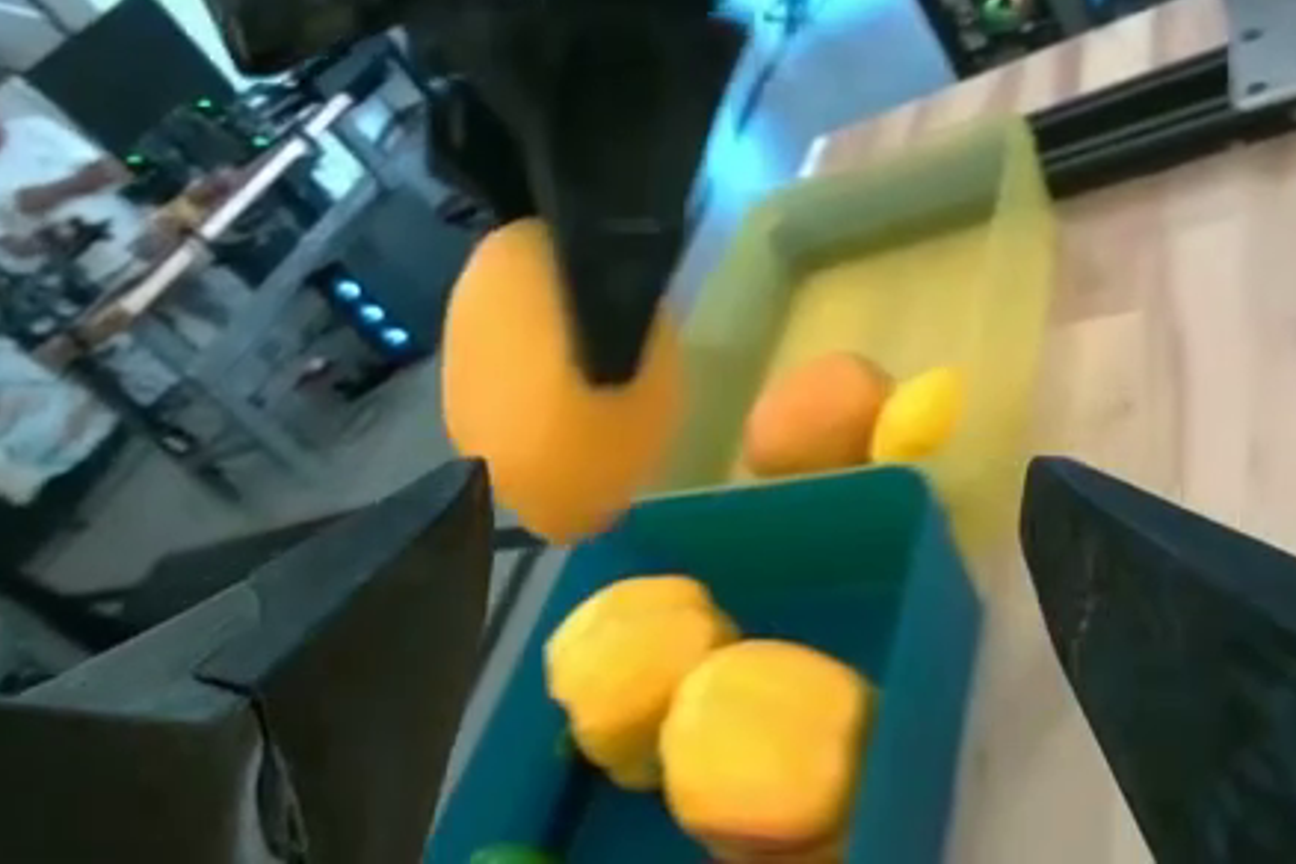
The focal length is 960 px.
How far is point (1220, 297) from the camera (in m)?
0.426
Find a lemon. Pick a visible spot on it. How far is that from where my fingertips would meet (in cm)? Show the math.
Where the fingertips would meet: at (758, 509), depth ≈ 11.0 cm
Lemon: at (918, 415), depth ≈ 42.0 cm
Forward = object depth − fingertip depth = 42.0 − 11.0 = 31.0 cm
Right of the fingertips ≈ 9.9 cm
Down from the fingertips ≈ 1.3 cm
Distance = √(forward² + right² + down²) = √(31.0² + 9.9² + 1.3²) = 32.6 cm
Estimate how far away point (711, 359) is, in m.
0.564
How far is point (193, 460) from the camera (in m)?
3.529
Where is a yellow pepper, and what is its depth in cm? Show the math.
Location: (649, 625)
Opposite edges: (583, 753), (671, 579)
Size in the image = √((671 − 583)² + (753 − 579)²) = 195 px
Actual size ≈ 7.7 cm
Depth = focal length × actual size / size in the image = 960 × 7.7 / 195 = 37.9 cm
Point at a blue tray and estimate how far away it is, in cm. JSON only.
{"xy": [821, 554], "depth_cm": 42.5}
